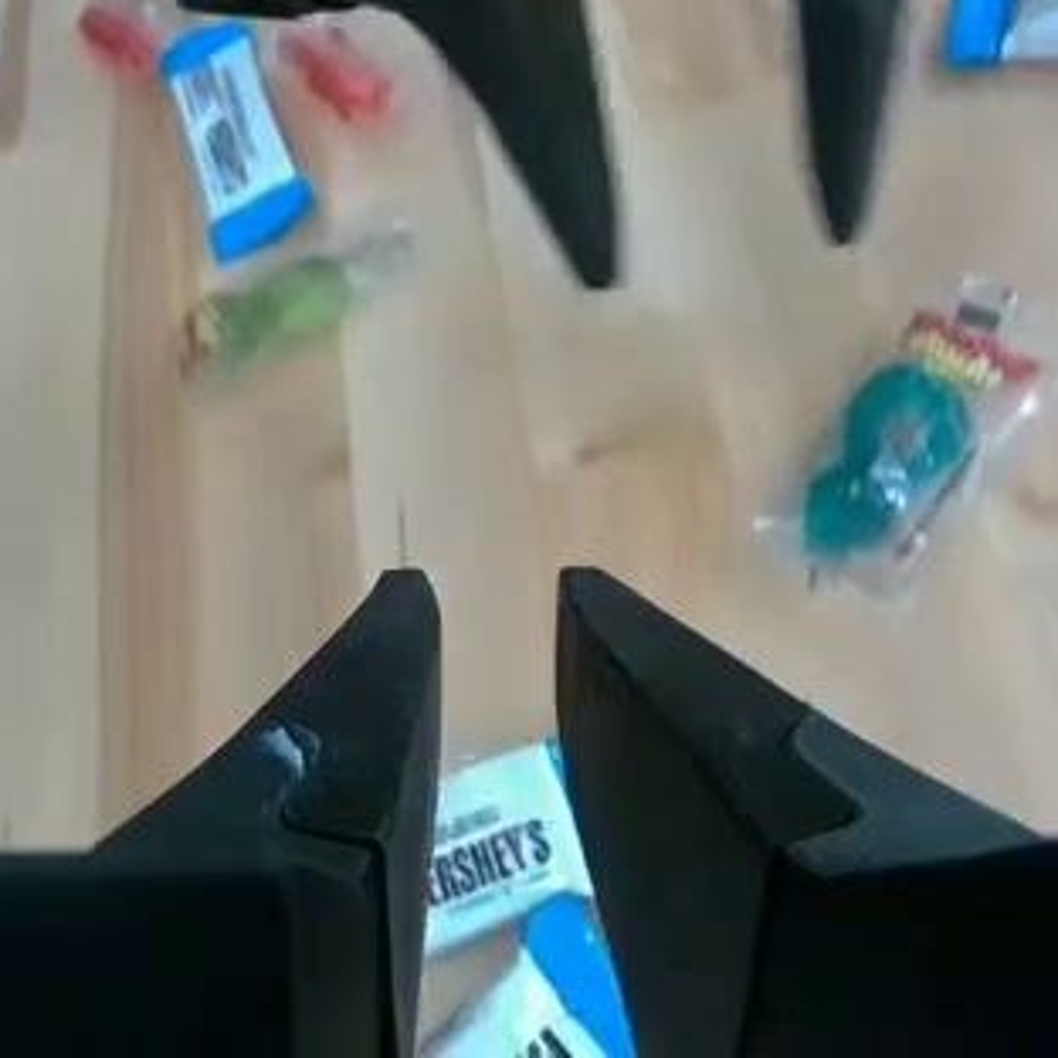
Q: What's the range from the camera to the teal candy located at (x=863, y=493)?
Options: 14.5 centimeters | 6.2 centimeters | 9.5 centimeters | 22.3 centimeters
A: 22.3 centimeters
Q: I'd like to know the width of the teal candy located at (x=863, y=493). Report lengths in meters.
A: 0.020 meters
